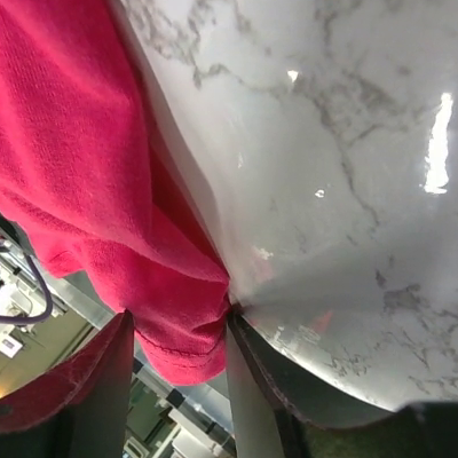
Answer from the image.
The arm's lateral step to align the jaws with the red cloth at pixel 5,79 is 2.8 cm to the left.
From the viewpoint of this photo, the red cloth at pixel 5,79 is 7.4 cm away.
